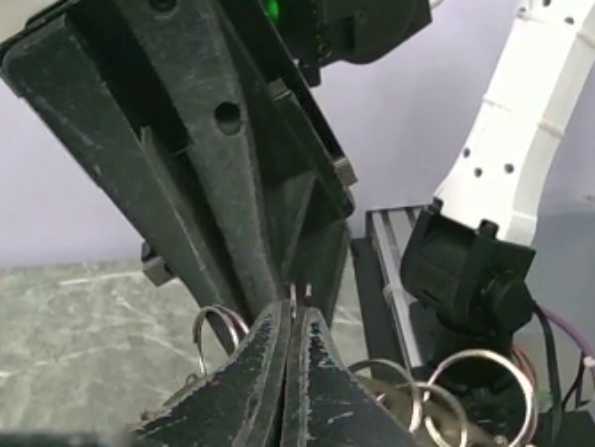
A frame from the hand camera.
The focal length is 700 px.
**Question:** camera-to-point x=228, y=292 minus camera-to-point x=244, y=344?
**Answer:** 6.9 cm

**Question:** Find the depth of point x=435, y=136.
**Answer:** 77.8 cm

**Question:** What distance separates point x=16, y=205 from the camera?
**Answer:** 79.6 cm

**Question:** i need the depth for point x=342, y=120
**Answer:** 76.5 cm

**Question:** Find the depth of point x=166, y=56.
**Answer:** 17.8 cm

**Question:** how about point x=489, y=70, is it farther than 100 cm from the camera
**Answer:** no

